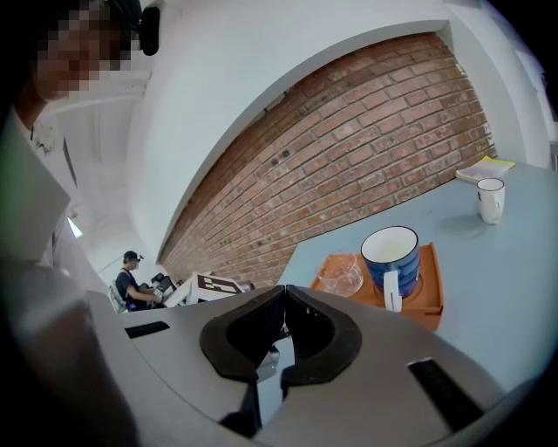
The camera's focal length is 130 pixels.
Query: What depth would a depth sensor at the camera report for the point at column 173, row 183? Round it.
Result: 80 centimeters
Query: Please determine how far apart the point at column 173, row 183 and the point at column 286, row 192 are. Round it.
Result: 87 centimeters
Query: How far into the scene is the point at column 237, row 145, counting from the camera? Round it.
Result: 64 centimeters
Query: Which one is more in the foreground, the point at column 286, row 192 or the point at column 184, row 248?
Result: the point at column 286, row 192
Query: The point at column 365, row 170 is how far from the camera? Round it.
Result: 48 centimeters
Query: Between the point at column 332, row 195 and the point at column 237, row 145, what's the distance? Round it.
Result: 57 centimeters
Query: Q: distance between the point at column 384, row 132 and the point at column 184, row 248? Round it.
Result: 215 centimeters
